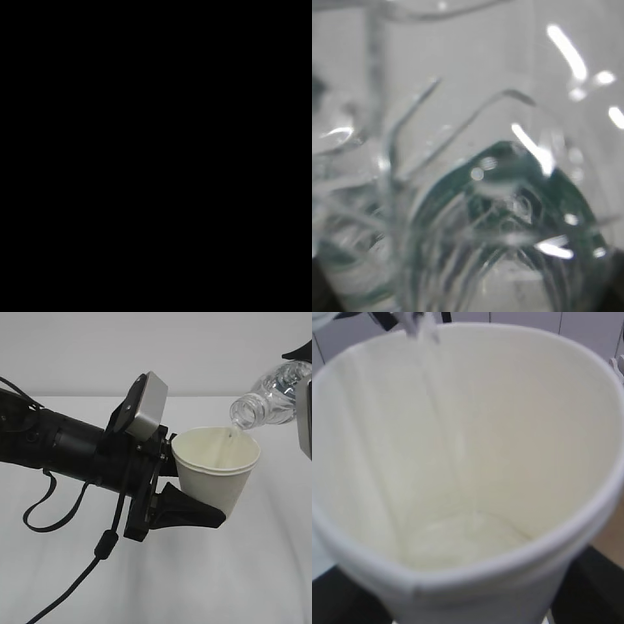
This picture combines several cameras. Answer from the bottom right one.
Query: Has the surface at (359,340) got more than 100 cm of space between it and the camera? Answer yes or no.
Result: yes
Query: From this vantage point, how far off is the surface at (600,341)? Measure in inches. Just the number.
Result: 76
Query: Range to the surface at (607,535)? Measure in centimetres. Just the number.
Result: 121
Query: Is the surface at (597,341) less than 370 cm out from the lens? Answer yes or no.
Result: yes
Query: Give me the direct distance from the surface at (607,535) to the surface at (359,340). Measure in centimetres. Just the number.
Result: 133
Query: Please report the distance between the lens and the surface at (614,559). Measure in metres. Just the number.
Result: 1.13
